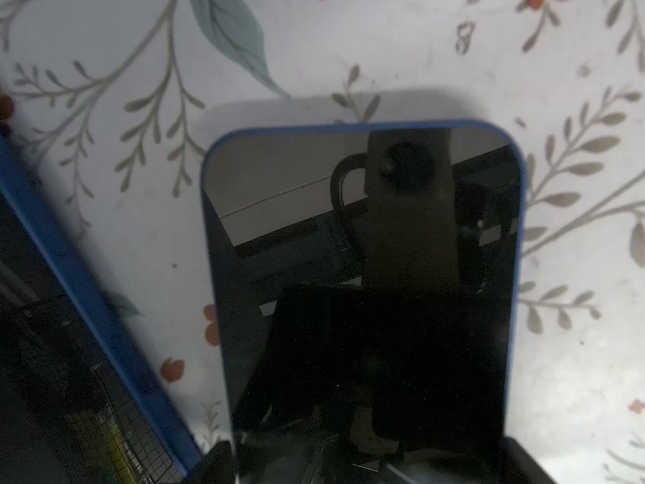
How far apart sideways are the gripper tips and the blue-edged phone at [365, 272], and in what direction (mm)?
Answer:
right by 1 mm
How far should I advance the hand so its fingertips are level with the blue-edged phone at [365, 272] (mm)?
Answer:
10 mm
